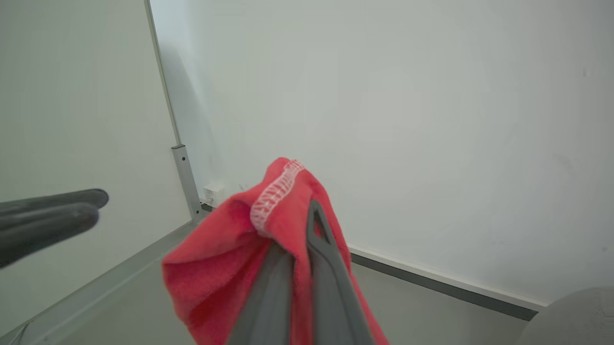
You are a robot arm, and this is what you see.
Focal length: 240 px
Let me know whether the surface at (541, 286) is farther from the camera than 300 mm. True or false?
true
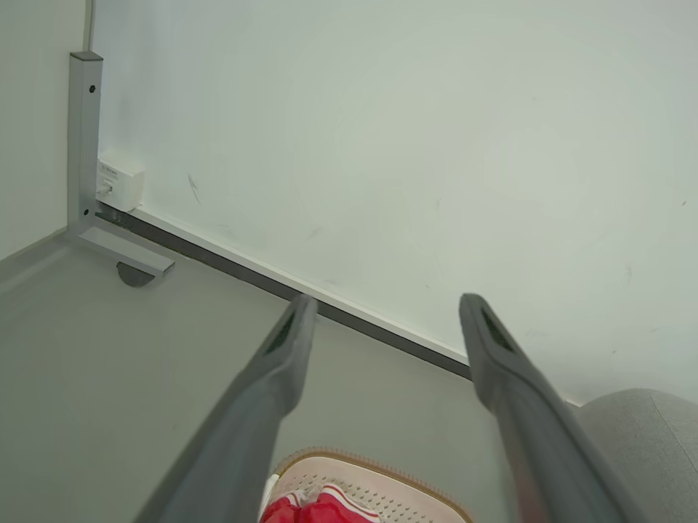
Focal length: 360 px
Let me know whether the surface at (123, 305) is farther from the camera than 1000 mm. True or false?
false
